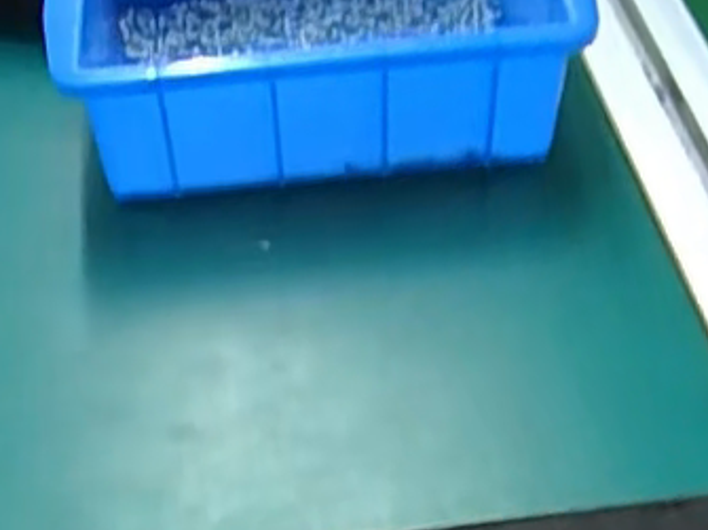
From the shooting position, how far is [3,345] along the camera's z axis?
1.093 feet

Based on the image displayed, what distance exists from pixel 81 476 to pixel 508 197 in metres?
0.144

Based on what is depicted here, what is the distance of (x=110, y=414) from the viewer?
1.024ft

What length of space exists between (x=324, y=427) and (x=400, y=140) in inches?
3.63

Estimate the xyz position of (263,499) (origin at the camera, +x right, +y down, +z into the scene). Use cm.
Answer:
(-2.2, 5.6, 29.3)

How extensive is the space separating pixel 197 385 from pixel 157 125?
0.230ft

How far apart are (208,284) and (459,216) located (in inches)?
2.92

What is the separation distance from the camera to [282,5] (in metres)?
0.400

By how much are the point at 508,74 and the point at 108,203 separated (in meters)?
0.122

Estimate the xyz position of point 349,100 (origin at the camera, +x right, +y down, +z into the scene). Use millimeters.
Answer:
(-1, -45, 329)

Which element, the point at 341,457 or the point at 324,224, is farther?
the point at 324,224

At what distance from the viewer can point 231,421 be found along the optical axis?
307mm

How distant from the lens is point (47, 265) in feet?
1.150

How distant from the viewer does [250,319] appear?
33.0cm

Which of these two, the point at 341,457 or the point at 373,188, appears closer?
the point at 341,457

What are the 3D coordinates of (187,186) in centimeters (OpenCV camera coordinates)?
(-4.9, -2.3, 35.5)

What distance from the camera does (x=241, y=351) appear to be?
323 millimetres

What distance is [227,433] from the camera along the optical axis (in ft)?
1.001

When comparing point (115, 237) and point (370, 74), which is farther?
point (115, 237)

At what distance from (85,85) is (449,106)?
100mm

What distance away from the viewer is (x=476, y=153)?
1.186 feet
